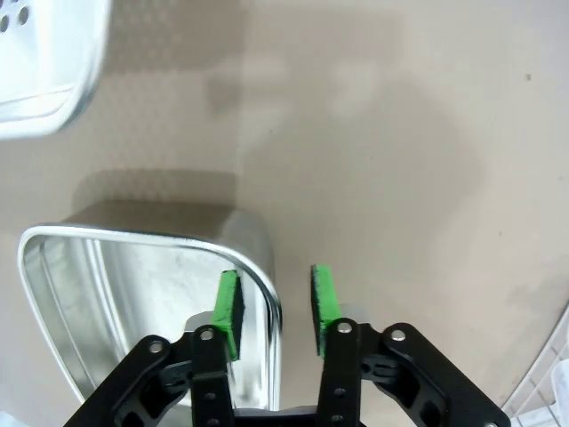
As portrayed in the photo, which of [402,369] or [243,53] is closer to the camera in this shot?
[402,369]

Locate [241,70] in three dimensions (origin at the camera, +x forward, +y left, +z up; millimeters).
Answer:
(123, 19, 62)

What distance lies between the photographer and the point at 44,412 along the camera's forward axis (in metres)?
0.236

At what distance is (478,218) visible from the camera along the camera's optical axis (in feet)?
0.463

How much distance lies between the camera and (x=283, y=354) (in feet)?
0.558

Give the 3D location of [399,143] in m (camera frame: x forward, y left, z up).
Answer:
(0.131, -0.048, 0.033)

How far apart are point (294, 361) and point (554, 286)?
0.172m

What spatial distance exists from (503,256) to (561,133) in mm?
77

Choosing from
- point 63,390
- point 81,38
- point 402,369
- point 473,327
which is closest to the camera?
point 402,369

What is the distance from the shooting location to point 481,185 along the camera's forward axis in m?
0.136

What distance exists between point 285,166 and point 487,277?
124 millimetres

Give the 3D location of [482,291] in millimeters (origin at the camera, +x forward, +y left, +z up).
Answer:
(154, -108, -40)

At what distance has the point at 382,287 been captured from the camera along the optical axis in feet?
0.503

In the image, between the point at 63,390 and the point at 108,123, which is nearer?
the point at 108,123

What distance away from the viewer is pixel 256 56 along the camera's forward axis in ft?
0.397

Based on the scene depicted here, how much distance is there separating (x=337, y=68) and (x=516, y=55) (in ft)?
0.308

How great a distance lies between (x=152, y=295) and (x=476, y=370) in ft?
0.693

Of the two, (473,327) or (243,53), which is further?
(473,327)

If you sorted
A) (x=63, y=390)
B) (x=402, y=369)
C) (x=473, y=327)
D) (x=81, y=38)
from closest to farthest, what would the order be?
1. (x=402, y=369)
2. (x=81, y=38)
3. (x=473, y=327)
4. (x=63, y=390)

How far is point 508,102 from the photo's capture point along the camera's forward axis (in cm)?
12.3

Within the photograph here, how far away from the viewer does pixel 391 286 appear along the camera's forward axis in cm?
15.3

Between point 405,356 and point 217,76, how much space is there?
0.411 ft

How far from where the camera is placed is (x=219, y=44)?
0.119 m
